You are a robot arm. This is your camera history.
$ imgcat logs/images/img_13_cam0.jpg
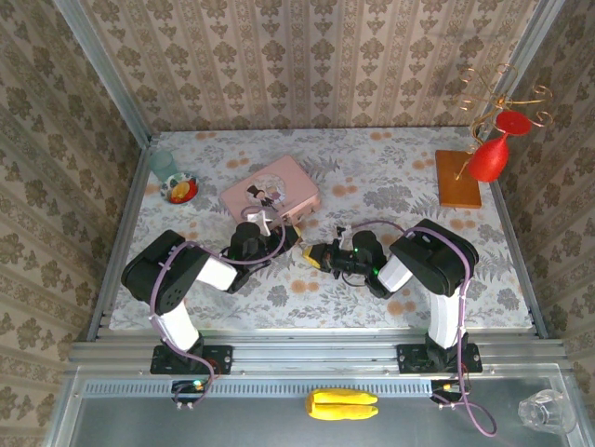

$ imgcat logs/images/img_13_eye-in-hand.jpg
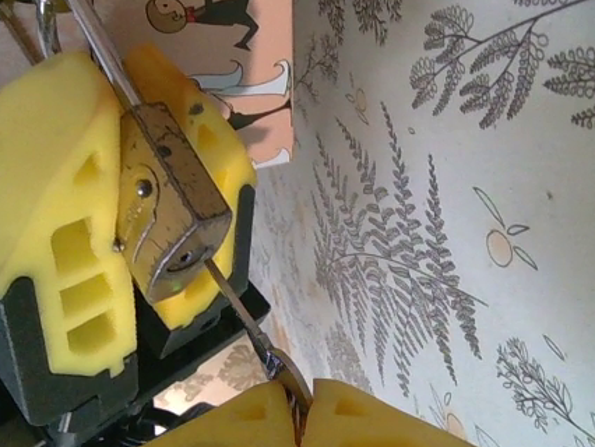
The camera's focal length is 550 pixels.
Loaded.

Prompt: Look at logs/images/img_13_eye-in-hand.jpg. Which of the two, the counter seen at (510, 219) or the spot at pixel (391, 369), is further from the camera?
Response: The spot at pixel (391, 369) lies farther out.

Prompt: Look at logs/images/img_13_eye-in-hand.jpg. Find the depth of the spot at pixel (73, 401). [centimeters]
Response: The spot at pixel (73, 401) sits about 11.5 cm away.

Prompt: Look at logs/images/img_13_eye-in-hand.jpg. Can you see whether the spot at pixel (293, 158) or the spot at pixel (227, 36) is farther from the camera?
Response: The spot at pixel (293, 158) is the more distant one.

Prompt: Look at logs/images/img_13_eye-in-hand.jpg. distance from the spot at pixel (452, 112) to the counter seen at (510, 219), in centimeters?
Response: Approximately 2.7 cm.

